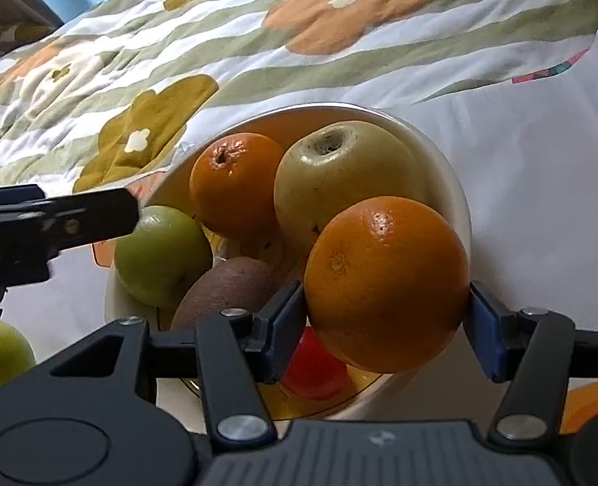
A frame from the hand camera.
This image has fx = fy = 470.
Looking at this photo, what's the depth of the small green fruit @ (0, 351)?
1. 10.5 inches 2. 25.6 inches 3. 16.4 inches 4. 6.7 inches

1.

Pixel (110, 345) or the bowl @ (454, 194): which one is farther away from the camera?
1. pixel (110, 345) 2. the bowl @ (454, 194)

2.

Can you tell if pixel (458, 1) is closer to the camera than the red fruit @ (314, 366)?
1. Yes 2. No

2.

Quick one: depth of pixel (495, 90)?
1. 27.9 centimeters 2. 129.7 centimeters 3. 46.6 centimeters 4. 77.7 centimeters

1.

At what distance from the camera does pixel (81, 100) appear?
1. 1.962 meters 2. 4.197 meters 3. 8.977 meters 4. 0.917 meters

4.

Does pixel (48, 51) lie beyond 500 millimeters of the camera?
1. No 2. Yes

2.

